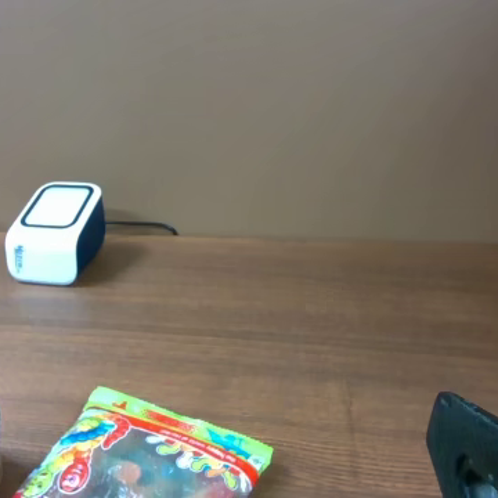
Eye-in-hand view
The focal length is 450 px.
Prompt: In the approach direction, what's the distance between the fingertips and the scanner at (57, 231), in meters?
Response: Approx. 0.394 m.

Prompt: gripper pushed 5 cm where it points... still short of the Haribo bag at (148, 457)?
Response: Yes.

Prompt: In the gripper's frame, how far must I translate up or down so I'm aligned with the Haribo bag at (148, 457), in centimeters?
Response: Down by 14.9 cm.

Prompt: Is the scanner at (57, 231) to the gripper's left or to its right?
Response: Left.

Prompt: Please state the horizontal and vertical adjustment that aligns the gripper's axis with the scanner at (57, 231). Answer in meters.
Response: Left by 0.179 m and down by 0.123 m.

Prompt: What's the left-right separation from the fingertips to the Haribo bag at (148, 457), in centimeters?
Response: Left by 3.8 cm.

